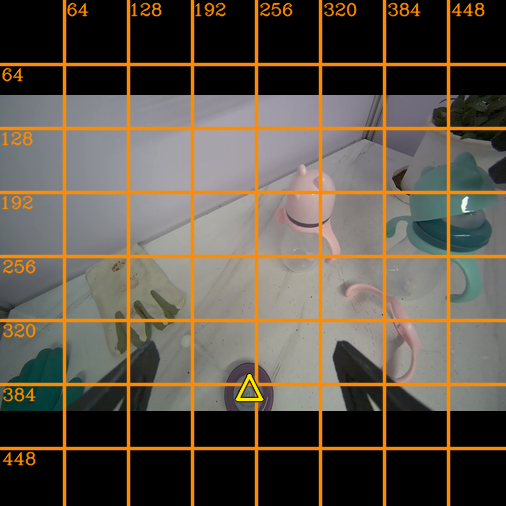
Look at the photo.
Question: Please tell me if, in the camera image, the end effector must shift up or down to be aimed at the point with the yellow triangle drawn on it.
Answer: Down

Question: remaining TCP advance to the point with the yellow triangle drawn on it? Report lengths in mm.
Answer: 72 mm

